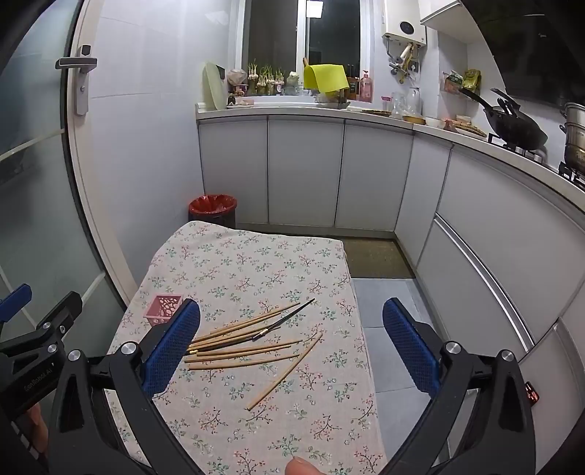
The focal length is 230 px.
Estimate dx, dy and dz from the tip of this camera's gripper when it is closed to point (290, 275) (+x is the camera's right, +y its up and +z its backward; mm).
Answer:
(-7, -69, -520)

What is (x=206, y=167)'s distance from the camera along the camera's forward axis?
3.952 feet

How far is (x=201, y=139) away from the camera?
3.648 ft

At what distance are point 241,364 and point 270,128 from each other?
1.069m

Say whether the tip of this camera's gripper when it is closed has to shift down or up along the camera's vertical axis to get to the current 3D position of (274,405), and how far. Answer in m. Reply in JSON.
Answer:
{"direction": "down", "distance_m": 0.270}

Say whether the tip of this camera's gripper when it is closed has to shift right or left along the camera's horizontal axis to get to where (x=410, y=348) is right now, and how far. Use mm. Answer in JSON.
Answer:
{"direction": "right", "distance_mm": 51}

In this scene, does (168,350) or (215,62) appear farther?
(215,62)

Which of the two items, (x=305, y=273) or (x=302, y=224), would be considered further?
(x=302, y=224)

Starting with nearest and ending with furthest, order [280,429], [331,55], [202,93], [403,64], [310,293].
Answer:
[280,429] → [310,293] → [202,93] → [403,64] → [331,55]

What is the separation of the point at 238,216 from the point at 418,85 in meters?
1.670

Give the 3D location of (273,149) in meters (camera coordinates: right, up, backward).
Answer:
(-0.101, 0.473, -1.135)

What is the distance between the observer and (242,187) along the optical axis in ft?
4.128

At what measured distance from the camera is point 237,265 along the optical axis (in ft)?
2.230

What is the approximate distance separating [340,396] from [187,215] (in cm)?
107.9

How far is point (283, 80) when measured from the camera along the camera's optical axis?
4.615ft

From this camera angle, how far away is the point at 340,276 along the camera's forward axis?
0.647 metres

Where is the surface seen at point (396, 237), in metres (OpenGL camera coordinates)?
(0.681, 0.011, -1.370)

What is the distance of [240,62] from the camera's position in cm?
135.8

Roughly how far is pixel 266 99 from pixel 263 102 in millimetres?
44

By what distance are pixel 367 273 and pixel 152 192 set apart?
109.8 centimetres

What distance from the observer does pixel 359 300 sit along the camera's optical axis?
97.8 centimetres

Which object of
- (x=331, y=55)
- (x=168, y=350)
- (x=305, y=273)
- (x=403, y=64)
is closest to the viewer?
(x=168, y=350)

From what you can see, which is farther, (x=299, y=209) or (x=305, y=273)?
(x=299, y=209)

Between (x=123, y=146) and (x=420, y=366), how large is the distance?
876mm

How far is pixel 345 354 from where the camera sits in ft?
1.404

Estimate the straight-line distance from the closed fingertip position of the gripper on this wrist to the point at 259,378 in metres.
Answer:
0.354

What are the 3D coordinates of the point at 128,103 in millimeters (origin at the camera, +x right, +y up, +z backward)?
(-568, 466, -515)
